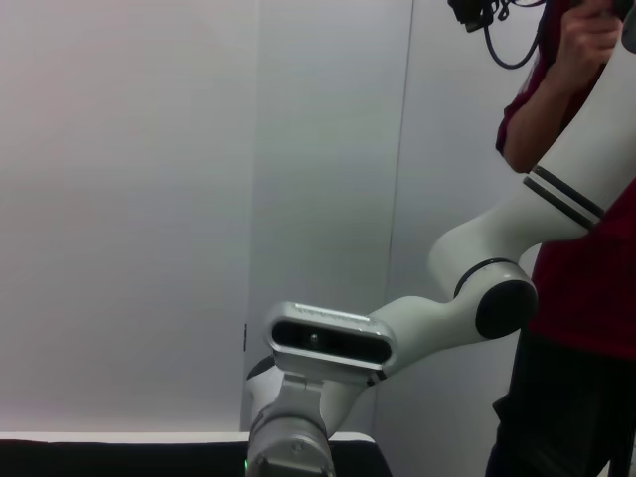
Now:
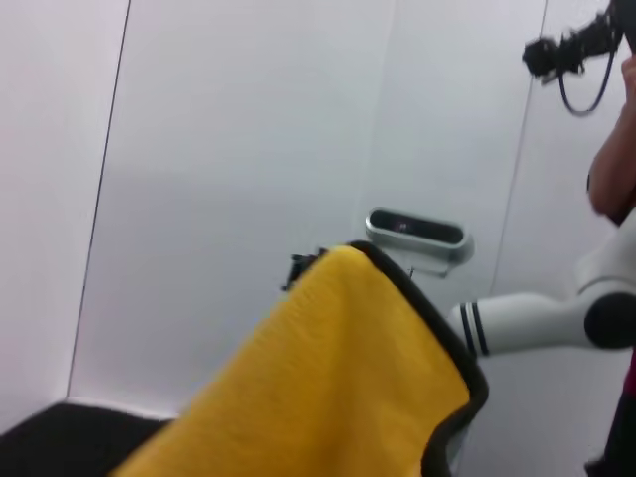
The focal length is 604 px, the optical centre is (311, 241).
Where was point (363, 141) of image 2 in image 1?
[249, 112]
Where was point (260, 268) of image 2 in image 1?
[155, 265]
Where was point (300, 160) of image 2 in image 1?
[182, 141]
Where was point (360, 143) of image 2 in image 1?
[246, 115]
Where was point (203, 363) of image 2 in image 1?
[107, 373]
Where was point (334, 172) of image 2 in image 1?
[222, 150]
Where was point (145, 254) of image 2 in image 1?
[18, 269]
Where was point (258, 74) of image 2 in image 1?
[118, 46]
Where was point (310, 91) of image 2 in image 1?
[182, 62]
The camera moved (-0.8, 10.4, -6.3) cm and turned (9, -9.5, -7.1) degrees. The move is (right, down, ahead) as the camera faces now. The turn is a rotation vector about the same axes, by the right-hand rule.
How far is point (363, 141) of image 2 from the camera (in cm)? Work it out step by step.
In image 1: (249, 112)
Lens distortion: small
Without the rotation = (249, 112) rotated by (-9, 9.5, 7.1) degrees = (360, 208)
Shift in y = 208 - 141 = 67 px
Pixels from centre = 208 - 241 = -33 px
Depth = (focal length × move down - pixels from centre × move ahead) / shift = (604 × 10.4 - (-33) × (-6.3)) / 67 = (6281.6 - 207.9) / 67 = 6073.7 / 67 = 90.7 cm
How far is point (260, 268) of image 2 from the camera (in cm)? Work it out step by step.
In image 1: (155, 265)
Lens distortion: small
Without the rotation = (155, 265) rotated by (-9, 9.5, 7.1) degrees = (249, 346)
Shift in y = 346 - 268 = 78 px
Pixels from centre = 346 - 241 = 105 px
Depth = (focal length × move down - pixels from centre × move ahead) / shift = (604 × 10.4 - 105 × (-6.3)) / 78 = (6281.6 - (-661.5)) / 78 = 6943.1 / 78 = 89.0 cm
